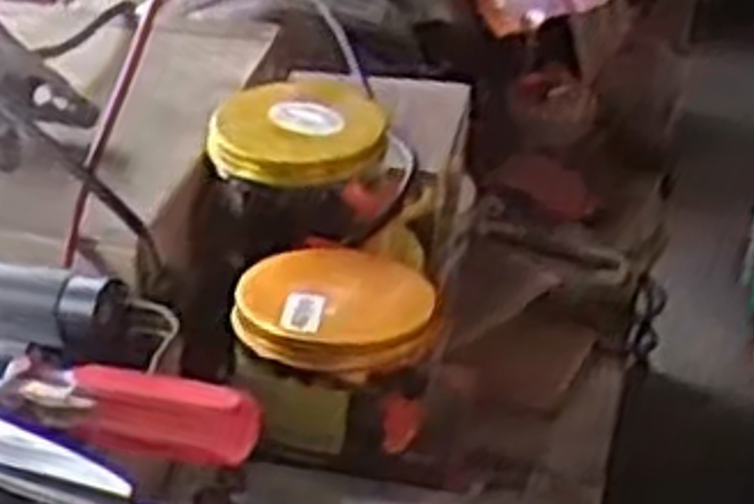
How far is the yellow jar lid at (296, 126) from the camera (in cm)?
69.9
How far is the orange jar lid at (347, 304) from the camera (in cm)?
62.2
